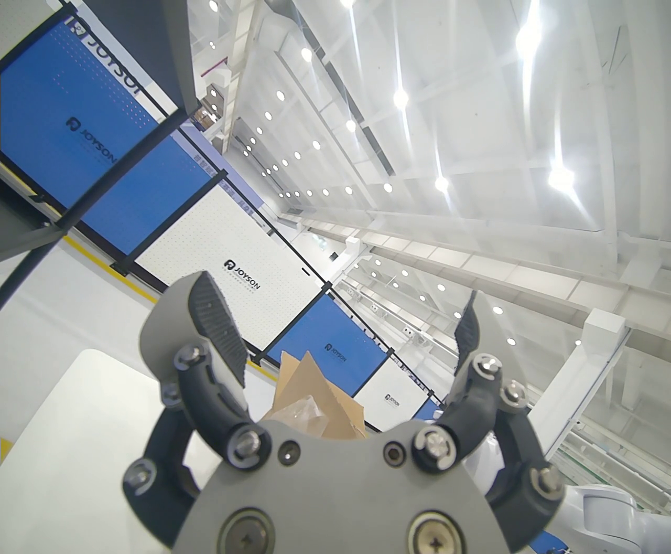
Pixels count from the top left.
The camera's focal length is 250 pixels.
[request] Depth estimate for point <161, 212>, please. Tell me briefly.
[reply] It's roughly 1.99 metres from the lens.
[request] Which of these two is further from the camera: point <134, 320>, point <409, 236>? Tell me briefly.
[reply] Point <409, 236>.
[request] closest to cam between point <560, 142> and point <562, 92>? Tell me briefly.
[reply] Point <562, 92> is closer.
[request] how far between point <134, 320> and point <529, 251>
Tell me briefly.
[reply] Roughly 10.03 metres in a straight line.
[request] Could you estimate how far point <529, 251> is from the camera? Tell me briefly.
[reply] That's 8.12 metres.
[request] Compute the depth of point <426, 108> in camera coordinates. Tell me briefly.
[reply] It's roughly 7.23 metres from the lens.
